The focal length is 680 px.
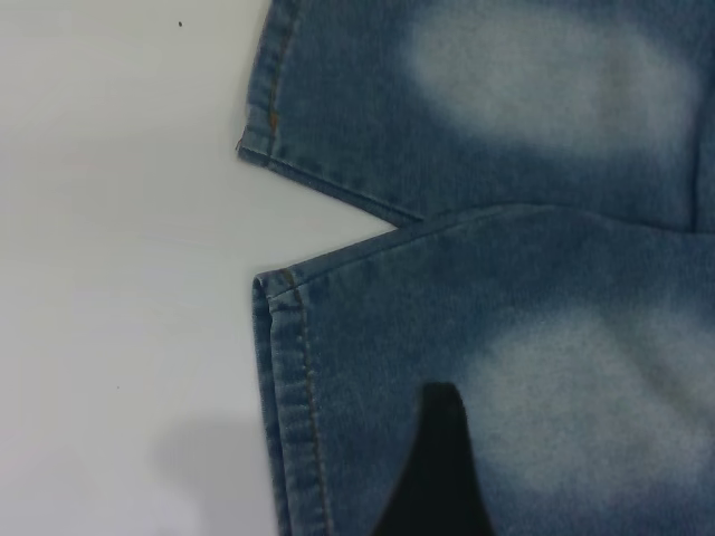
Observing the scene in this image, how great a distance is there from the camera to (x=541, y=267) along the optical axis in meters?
0.317

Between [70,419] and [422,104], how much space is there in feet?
0.678

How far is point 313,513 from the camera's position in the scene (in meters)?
0.278

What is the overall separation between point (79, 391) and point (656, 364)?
0.255 meters

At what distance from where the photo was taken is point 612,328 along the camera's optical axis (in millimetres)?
321

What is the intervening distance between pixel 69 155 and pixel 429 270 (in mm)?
162

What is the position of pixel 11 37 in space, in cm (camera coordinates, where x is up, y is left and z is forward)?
(10.3, 15.2, 29.7)

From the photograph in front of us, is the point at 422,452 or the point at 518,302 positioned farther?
the point at 518,302

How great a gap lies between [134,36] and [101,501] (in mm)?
199

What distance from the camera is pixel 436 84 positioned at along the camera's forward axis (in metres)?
0.327

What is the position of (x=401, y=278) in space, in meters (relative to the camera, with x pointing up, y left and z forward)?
(-0.001, -0.016, 0.303)

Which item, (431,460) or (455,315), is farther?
(455,315)

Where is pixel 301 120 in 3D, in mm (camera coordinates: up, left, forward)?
(70, 29, 308)

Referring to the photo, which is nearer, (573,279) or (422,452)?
(422,452)

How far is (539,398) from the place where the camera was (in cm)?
30.6

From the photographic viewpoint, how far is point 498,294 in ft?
1.022

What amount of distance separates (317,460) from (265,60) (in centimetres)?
17.8

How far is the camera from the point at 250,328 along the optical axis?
0.967 ft

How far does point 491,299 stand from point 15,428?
206 millimetres

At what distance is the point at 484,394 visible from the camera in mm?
302

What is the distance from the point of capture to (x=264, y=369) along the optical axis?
288 millimetres
